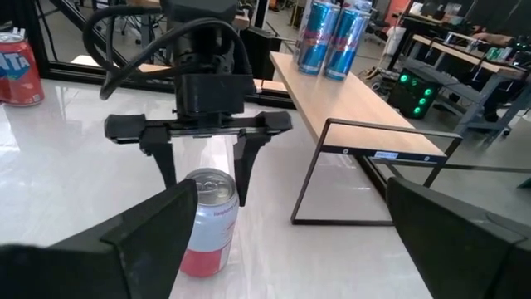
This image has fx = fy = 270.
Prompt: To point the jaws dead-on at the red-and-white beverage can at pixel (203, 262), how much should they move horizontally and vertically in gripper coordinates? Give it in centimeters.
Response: 7.7 cm to the left, 16.1 cm down

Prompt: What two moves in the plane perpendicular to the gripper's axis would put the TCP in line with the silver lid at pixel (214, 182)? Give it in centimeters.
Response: 6.1 cm to the left, 7.1 cm down

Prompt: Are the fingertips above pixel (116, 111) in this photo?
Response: no

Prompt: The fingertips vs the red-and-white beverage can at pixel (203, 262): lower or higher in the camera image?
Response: higher

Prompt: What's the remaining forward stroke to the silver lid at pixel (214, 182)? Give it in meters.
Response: 0.147 m

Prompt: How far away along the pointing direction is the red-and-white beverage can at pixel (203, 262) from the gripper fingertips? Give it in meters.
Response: 0.132 m

